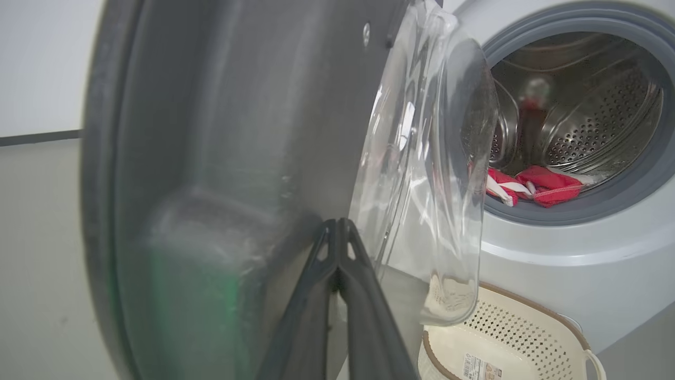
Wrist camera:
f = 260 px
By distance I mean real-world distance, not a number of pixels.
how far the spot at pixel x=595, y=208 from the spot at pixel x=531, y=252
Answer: It comes to 13.2 centimetres.
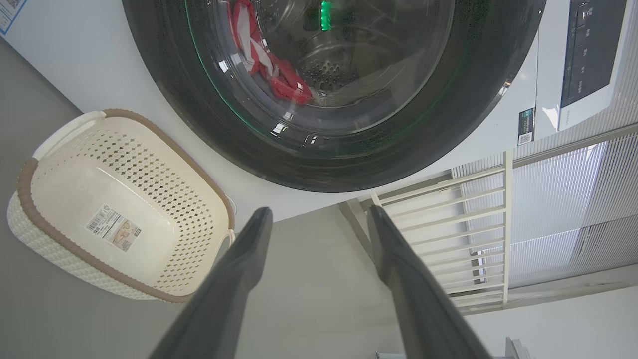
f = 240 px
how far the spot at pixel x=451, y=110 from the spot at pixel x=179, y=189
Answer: It comes to 51.0 centimetres.
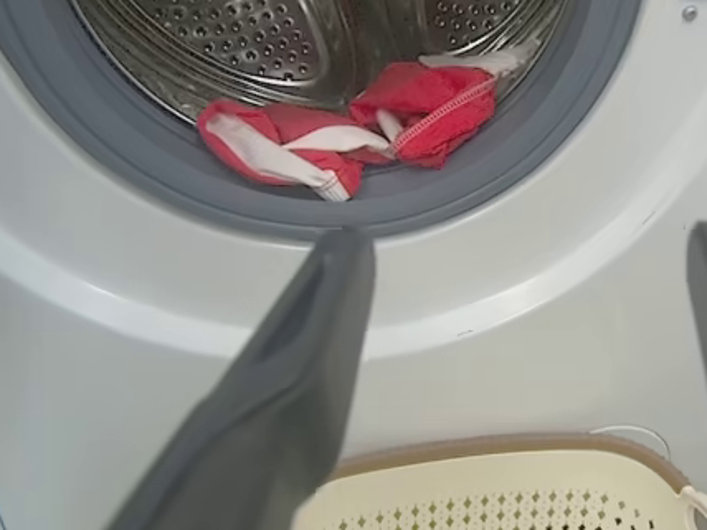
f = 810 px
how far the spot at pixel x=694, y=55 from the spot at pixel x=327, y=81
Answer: It comes to 43.7 centimetres.
